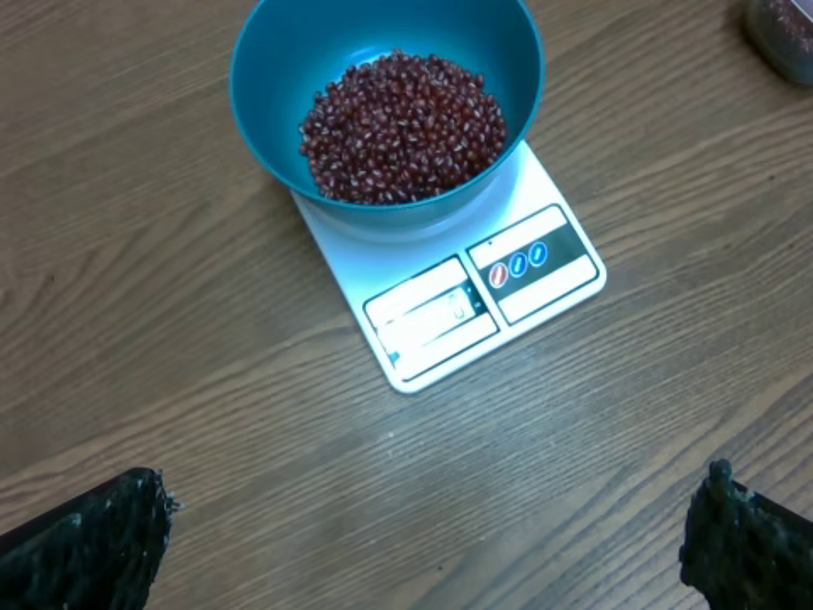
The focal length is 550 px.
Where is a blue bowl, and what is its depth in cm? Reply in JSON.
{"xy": [307, 39], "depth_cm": 33.6}
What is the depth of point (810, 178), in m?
0.377
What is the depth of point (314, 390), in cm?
34.9
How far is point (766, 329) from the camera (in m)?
0.349
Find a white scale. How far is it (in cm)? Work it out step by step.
Position in the image: (454, 282)
Opposite edges: (346, 297), (556, 189)
Apparent span = √((556 - 346)² + (297 - 189)²) = 236 px
Real span ≈ 15.1 cm
Depth = focal length · real span / apparent span = 550 · 15.1 / 236 = 35.2 cm
